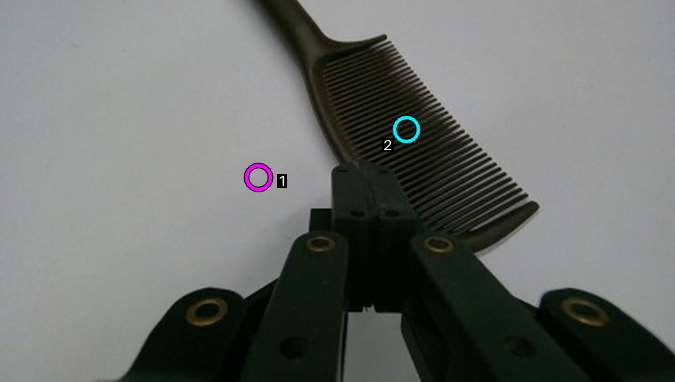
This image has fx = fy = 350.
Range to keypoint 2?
146 millimetres
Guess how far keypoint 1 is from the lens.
145 millimetres
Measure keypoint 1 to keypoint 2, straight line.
65 millimetres
